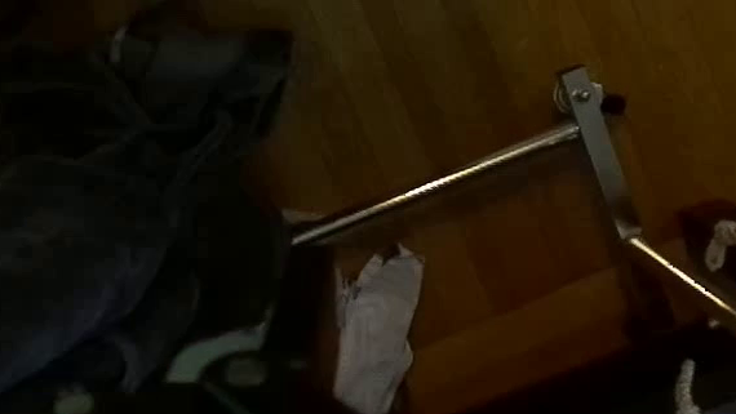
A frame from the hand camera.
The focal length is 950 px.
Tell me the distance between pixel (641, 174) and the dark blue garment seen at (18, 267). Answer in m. 0.759
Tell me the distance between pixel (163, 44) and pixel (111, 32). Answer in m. 0.080
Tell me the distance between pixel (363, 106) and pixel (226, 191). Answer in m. 0.230
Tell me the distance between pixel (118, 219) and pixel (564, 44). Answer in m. 0.587
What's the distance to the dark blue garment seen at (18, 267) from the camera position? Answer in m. 0.531
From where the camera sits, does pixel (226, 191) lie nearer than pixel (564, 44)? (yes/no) yes
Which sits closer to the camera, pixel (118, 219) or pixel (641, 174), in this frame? pixel (118, 219)
